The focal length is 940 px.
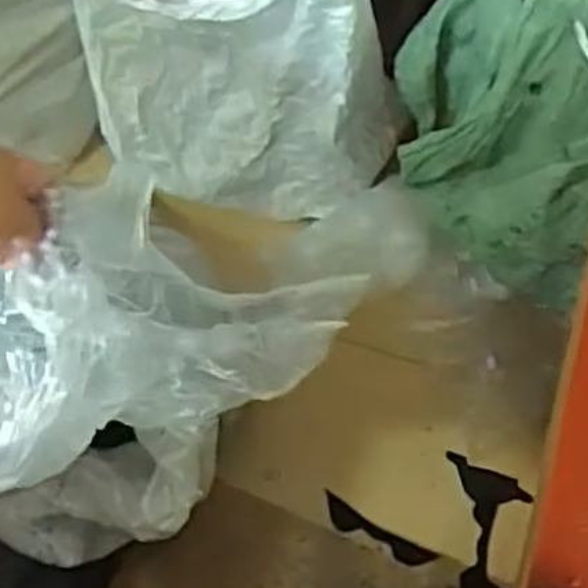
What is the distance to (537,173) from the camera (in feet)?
4.245

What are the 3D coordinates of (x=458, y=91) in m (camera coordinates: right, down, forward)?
(0.239, -0.296, 1.355)

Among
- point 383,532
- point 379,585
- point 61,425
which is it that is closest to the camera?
point 61,425

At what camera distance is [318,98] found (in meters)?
1.435

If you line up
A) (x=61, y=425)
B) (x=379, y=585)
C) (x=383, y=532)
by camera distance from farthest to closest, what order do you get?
1. (x=383, y=532)
2. (x=379, y=585)
3. (x=61, y=425)

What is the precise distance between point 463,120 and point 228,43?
35.9cm

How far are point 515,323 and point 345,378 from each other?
0.299m

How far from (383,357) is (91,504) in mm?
543

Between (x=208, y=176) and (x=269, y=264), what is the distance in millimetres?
180

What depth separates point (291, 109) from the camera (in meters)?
1.483

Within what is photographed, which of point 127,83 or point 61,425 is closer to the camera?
point 61,425

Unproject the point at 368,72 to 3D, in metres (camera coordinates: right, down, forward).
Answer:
(0.112, -0.331, 1.397)

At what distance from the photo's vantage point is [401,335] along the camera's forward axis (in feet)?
5.193

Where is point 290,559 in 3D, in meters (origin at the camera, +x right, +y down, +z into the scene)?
(-0.004, 0.374, 1.330)

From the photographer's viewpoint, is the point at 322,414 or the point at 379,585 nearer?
the point at 379,585

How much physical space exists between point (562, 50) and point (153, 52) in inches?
23.45

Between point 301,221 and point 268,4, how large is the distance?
0.440m

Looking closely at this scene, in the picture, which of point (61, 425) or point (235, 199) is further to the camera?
point (235, 199)

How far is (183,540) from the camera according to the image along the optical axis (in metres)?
1.318

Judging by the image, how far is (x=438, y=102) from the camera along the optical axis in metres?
1.388

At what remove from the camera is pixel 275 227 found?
160.8cm

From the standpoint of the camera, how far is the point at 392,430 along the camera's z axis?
1.549 meters

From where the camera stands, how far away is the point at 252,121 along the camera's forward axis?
152.3cm
